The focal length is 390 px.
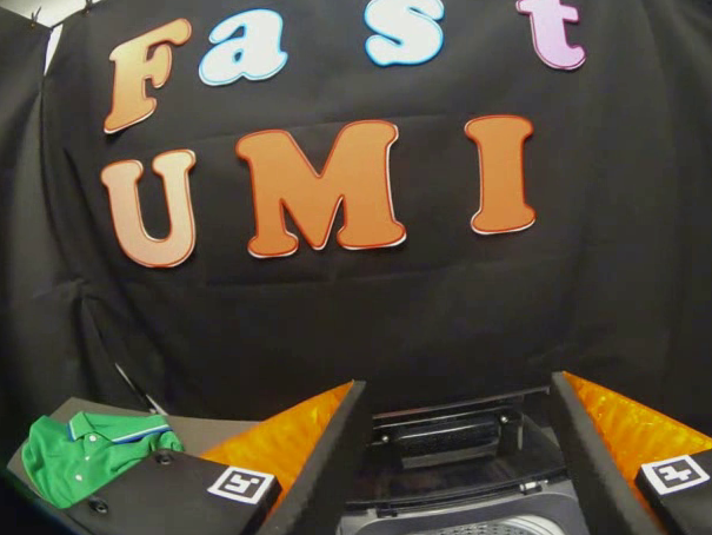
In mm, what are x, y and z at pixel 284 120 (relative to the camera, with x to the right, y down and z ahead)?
(-192, -396, 870)

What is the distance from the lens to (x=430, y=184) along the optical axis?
0.861 m

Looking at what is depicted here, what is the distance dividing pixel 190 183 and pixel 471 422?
2.894 feet

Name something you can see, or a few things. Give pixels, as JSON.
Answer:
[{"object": "green shirt", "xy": [88, 454]}]

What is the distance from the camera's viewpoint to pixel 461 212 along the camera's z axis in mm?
867

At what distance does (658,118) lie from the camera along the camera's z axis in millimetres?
740

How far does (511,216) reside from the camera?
2.820 ft

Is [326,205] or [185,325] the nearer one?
[326,205]

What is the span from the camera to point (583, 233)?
33.39 inches

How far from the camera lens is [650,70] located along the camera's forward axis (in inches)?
28.13

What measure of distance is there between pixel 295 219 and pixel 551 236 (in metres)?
0.626

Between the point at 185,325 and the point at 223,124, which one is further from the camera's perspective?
the point at 185,325

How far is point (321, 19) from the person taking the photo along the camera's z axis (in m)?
0.815

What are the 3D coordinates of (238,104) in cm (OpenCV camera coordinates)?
(-32.6, -45.5, 87.7)

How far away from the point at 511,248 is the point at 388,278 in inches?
12.14

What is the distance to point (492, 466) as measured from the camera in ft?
1.522

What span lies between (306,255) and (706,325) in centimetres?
111.5
